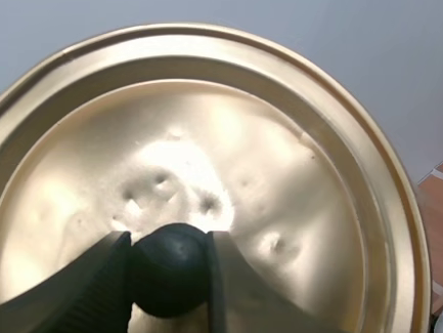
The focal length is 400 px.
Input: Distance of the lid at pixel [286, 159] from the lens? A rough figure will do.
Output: 149mm
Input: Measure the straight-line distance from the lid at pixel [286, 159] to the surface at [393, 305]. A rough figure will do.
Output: 60mm
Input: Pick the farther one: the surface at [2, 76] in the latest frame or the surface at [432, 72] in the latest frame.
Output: the surface at [432, 72] in the latest frame
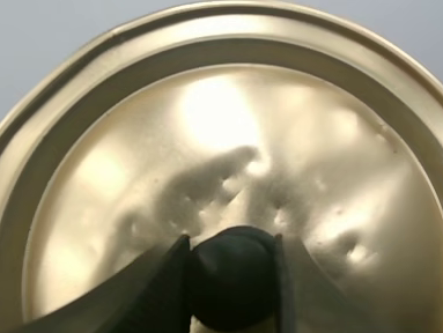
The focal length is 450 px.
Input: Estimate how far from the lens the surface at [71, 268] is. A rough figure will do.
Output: 154mm
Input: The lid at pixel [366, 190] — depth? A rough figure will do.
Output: 142mm
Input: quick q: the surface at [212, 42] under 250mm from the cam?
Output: yes
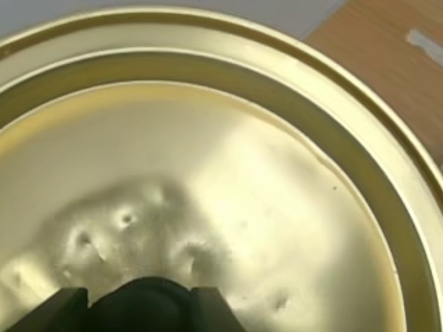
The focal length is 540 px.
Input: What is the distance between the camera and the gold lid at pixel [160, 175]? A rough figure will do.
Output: 148mm
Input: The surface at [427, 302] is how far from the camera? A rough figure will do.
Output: 138mm
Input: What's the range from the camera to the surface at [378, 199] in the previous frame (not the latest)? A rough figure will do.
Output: 141mm
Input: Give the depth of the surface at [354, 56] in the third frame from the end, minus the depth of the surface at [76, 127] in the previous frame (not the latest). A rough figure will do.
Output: 307mm
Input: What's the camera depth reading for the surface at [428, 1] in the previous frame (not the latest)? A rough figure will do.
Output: 402mm
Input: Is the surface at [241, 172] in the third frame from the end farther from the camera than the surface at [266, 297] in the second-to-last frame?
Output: yes
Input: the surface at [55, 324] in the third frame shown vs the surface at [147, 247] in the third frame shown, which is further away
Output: the surface at [147, 247] in the third frame shown
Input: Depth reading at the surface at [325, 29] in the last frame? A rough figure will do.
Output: 435mm
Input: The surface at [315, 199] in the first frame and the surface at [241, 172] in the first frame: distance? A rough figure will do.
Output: 28mm
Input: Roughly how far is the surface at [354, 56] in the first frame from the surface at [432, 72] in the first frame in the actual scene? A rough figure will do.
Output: 158mm
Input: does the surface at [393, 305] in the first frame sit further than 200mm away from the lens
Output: no
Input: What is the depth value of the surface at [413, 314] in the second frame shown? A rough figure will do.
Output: 135mm
